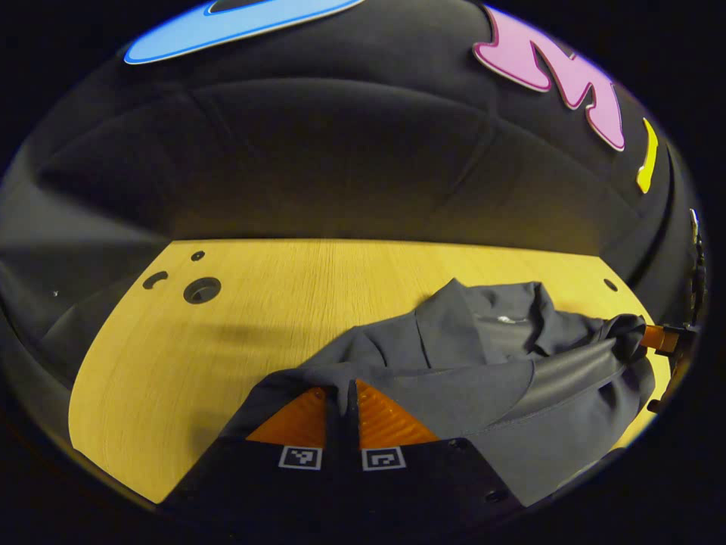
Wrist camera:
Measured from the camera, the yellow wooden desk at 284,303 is 0.271 m away.
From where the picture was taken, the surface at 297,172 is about 0.269 m away.
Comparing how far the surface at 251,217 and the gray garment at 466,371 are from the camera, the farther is the surface at 251,217.
